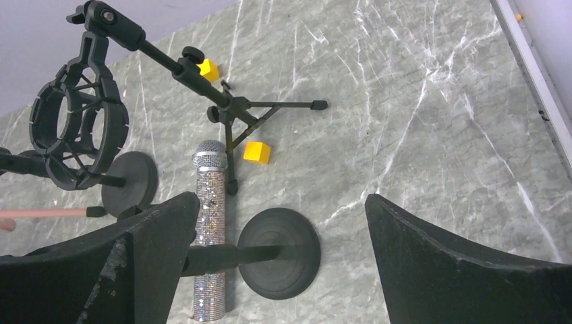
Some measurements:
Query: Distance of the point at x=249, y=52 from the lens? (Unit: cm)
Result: 47.1 cm.
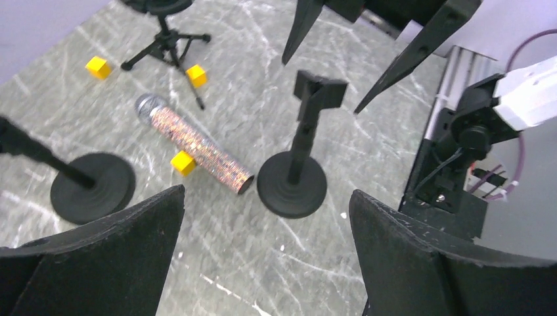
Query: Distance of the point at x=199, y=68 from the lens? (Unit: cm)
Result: 51.3 cm.
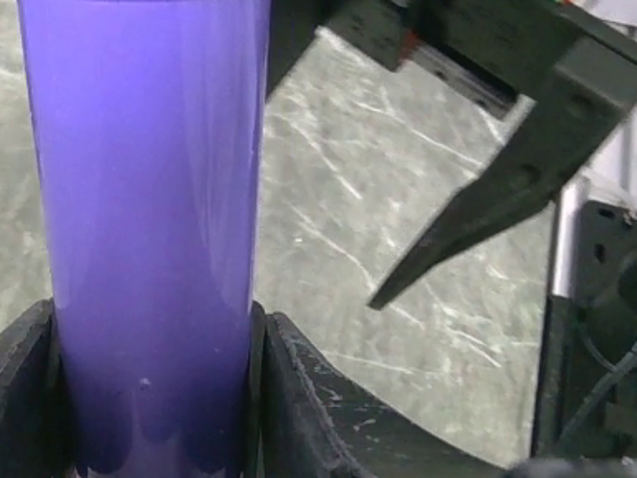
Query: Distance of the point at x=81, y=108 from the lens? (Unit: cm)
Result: 9.0 cm.
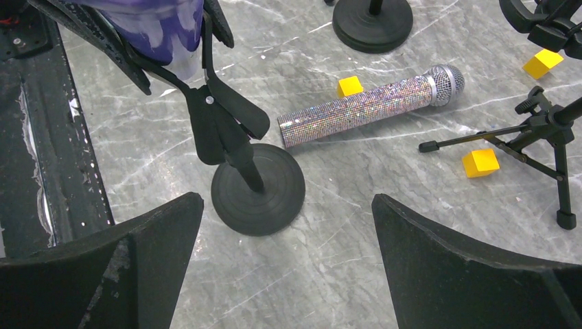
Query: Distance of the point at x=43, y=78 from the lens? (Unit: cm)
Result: 41.9 cm.
